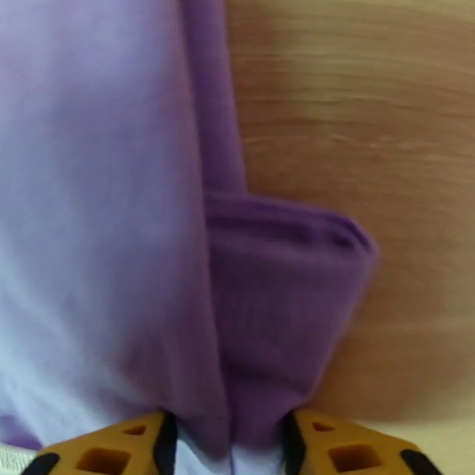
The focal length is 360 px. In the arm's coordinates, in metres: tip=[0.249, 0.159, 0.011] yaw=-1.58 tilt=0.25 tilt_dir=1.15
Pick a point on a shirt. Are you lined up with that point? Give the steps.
Shirt: at (280, 305)
Spot straight below the gripper: (233, 425)
Gap right in the picture: about 0.010 m
Gap up in the picture: about 0.040 m
Picture right, in the arm's axes = (cos(yaw), sin(yaw)) = (cos(-1.58), sin(-1.58)) = (-0.009, -1.000)
Picture up, in the arm's axes = (-sin(yaw), cos(yaw)) = (1.000, -0.009)
Move = gap right * picture right + gap up * picture up = 0.010 * (-0.009, -1.000) + 0.040 * (1.000, -0.009) = (0.040, -0.010) m
Target = tip + move = (0.249, 0.159) + (0.040, -0.010) = (0.289, 0.149) m
Distance to move = sqrt(0.040^2 + (-0.010)^2) = 0.041 m
Lined up (within 0.02 m)? 0.041 >= 0.02, so no
